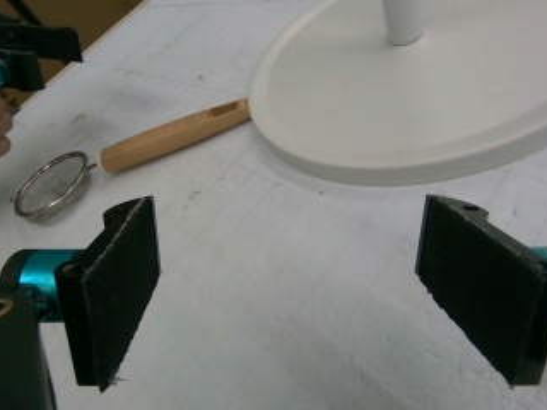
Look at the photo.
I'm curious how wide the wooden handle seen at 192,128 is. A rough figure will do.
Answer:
2 centimeters
